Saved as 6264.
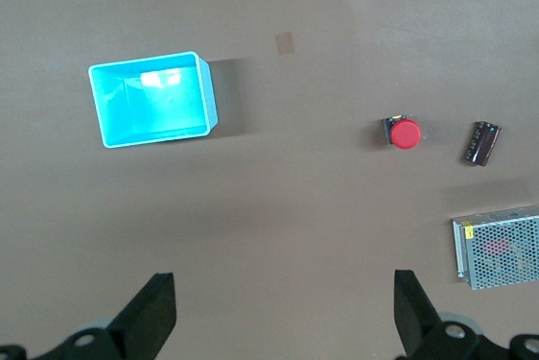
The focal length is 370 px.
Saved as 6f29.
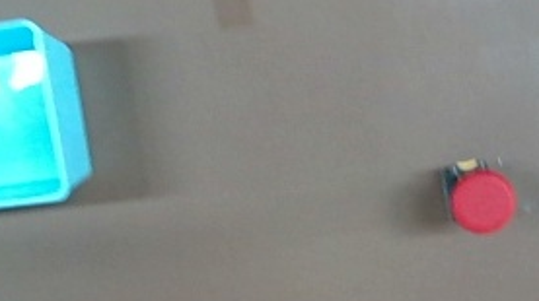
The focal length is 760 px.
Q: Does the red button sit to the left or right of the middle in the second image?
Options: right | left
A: right
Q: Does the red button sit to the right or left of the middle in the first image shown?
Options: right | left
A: right
